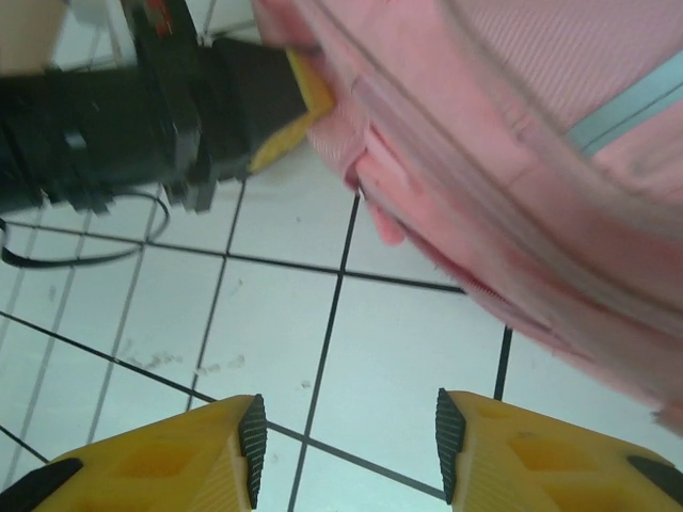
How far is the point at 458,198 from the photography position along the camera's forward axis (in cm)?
16.1

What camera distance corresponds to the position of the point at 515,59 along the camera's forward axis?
0.411 feet

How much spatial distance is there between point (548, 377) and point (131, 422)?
0.295 meters

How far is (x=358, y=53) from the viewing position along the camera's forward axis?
18.4 cm

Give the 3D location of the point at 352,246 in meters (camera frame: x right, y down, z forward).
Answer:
(0.007, -0.008, 0.258)

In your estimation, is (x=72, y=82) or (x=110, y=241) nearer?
(x=72, y=82)

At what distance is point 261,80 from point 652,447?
23.4cm

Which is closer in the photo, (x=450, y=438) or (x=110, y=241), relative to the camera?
(x=450, y=438)

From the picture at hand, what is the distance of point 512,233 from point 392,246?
0.102m

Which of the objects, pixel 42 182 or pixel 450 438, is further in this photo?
pixel 42 182

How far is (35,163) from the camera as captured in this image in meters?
0.165

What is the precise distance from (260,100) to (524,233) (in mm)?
136

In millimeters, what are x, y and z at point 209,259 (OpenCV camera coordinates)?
(-99, -1, 317)

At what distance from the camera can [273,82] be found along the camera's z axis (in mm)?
209

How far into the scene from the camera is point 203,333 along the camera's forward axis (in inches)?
11.97

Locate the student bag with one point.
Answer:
(512, 128)

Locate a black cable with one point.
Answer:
(43, 264)

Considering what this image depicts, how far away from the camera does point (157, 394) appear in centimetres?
31.4

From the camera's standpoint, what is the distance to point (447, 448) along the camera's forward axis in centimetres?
8.7
